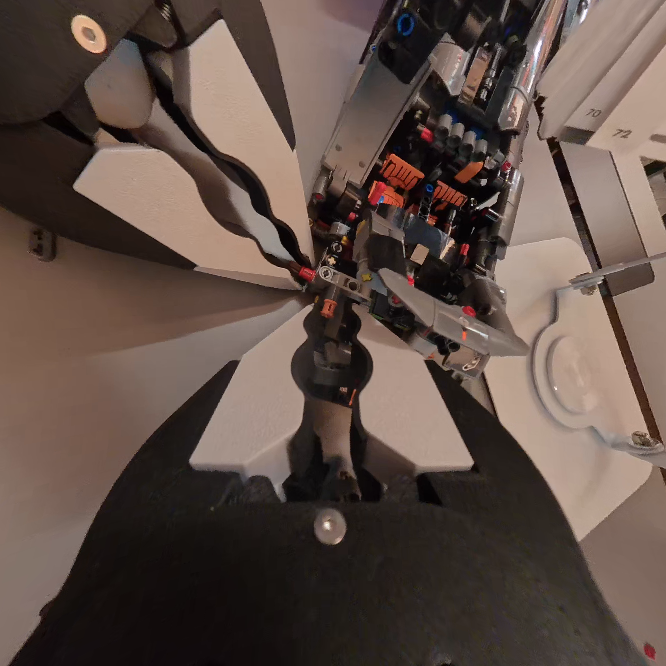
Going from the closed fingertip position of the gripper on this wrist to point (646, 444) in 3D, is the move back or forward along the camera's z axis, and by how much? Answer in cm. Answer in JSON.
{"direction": "forward", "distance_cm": 6.5}

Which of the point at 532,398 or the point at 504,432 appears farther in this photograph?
the point at 532,398

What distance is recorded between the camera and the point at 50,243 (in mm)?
126

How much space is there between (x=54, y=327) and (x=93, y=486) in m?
0.072

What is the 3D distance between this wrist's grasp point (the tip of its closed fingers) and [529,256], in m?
0.195

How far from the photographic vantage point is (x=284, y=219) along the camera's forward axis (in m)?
0.124

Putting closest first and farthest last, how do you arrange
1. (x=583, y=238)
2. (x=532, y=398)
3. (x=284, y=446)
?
(x=284, y=446), (x=532, y=398), (x=583, y=238)

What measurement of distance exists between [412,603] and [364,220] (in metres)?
0.124

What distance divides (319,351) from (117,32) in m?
0.119

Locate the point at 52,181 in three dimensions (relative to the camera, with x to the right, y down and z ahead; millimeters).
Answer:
(-74, -40, 74)

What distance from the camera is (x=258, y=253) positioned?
0.405 feet

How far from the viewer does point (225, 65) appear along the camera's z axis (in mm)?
85

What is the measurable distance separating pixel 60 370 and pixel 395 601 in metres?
0.154

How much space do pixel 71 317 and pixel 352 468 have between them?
15.8 centimetres

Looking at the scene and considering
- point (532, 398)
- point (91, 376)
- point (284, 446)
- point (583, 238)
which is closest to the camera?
point (284, 446)

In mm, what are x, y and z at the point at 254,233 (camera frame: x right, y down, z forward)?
(-45, -58, 162)

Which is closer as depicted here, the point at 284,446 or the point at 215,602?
the point at 215,602

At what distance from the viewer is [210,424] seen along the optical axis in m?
0.072

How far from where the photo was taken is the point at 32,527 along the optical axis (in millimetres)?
111

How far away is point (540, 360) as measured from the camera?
0.216 metres

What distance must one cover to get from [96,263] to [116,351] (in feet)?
0.142

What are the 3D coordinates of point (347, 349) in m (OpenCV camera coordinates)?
(0.007, 0.008, 0.142)

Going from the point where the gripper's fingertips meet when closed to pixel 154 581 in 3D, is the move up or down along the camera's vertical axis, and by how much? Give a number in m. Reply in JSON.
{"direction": "down", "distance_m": 0.053}

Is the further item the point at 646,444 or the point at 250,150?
the point at 646,444

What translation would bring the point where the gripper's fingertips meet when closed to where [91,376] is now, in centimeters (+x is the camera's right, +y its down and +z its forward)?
(-10.9, 3.5, -2.7)

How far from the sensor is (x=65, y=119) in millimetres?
74

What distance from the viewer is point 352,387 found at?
130 millimetres
